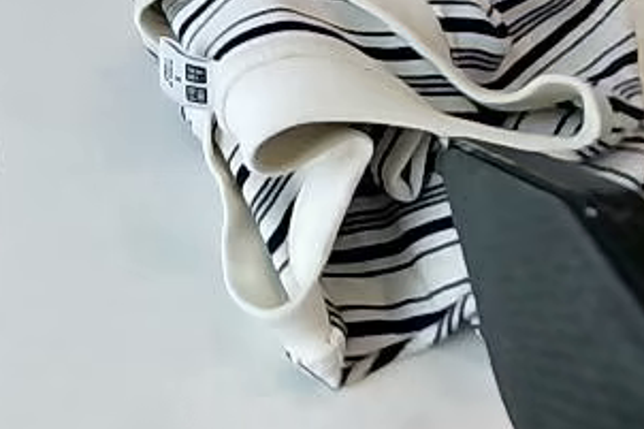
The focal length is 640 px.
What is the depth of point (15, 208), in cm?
19.2
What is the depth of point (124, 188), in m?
0.199
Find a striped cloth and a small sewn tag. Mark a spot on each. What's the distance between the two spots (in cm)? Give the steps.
Striped cloth: at (425, 48), depth ≈ 16.6 cm
Small sewn tag: at (182, 73), depth ≈ 17.6 cm
Gap across the image ≈ 6.4 cm
Depth gap = 17.6 - 16.6 = 1.0 cm
Total distance = sqrt(gap across the image^2 + depth gap^2) = sqrt(6.4^2 + 1.0^2) = 6.5 cm
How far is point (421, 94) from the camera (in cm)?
16.2
